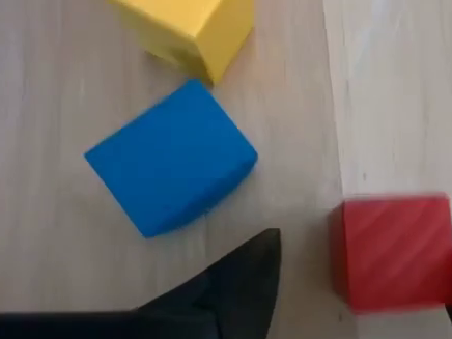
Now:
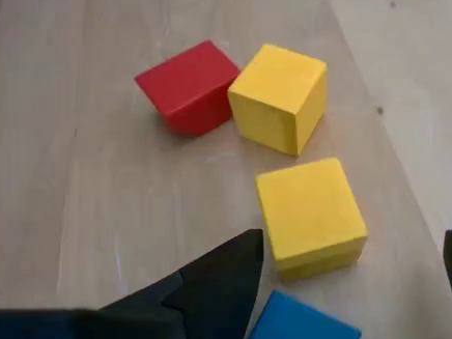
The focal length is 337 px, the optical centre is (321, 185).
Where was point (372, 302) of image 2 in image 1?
[241, 90]
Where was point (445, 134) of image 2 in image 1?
out of view
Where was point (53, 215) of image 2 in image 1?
out of view
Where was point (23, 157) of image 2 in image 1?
out of view
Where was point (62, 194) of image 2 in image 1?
out of view
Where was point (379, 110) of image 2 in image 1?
out of view
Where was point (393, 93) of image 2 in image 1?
out of view
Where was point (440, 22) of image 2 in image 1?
out of view
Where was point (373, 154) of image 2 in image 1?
out of view
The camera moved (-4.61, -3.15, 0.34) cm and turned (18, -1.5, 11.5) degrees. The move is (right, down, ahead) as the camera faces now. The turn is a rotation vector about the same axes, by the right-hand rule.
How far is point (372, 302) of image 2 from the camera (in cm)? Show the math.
In image 1: (241, 90)
Lens distortion: small
Without the rotation = (241, 90) rotated by (-18, 1.5, -11.5) degrees = (246, 214)
Parallax in x = 246 - 372 = -126 px
Pixels from centre = 246 - 321 = -75 px
Depth = (focal length * move right - pixels from centre * move ahead) / parallax = (337 * (-4.61) - (-75) * 0.34) / (-126) = (-1553.57 - (-25.5)) / (-126) = -1528.07 / (-126) = 12.1 cm
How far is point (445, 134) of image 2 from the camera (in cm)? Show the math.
In image 1: out of view, so can't triangulate
Depth by eye: about 15.7 cm
